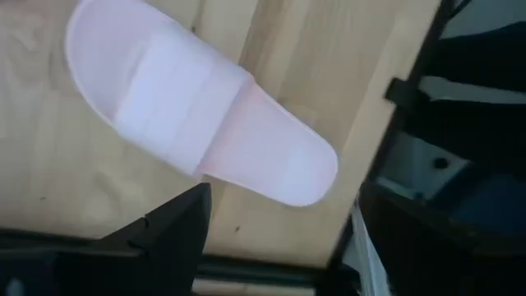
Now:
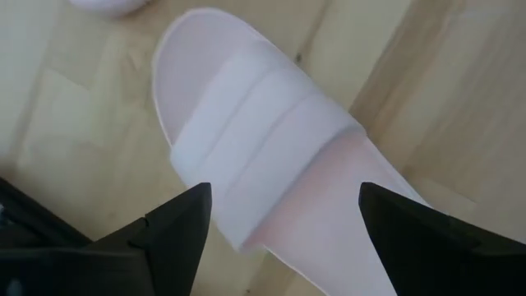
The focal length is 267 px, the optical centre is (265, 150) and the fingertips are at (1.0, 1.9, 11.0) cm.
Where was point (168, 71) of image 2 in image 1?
[84, 50]
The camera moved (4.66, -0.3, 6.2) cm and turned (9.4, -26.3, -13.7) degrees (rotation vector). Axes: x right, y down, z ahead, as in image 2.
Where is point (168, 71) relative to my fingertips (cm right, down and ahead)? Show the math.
Match in image 1: (84, 50)
Lens distortion: small
Corrected for the turn = (84, 50) rotated by (-9.4, 26.3, 13.7) degrees = (249, 90)
Shift in x = 249 - 168 = 81 px
Pixels from centre = 249 - 265 = -16 px
Depth = (focal length * move right - pixels from centre * move ahead) / shift = (267 * 4.66 - (-16) * 6.2) / 81 = (1244.22 - (-99.2)) / 81 = 1343.42 / 81 = 16.6 cm
Right of the camera = (x - centre x) * depth / focal length = (168 - 265) * 16.6 / 267 = -6.0 cm
Down from the camera = (y - centre y) * depth / focal length = (71 - 150) * 16.6 / 267 = -4.9 cm
Offset = (right, down, depth) - fingertips = (-6.0, -4.9, 16.6) - (1.0, 1.9, 11.0) = (-7.0, -6.8, 5.6) cm
Between the fingers? no
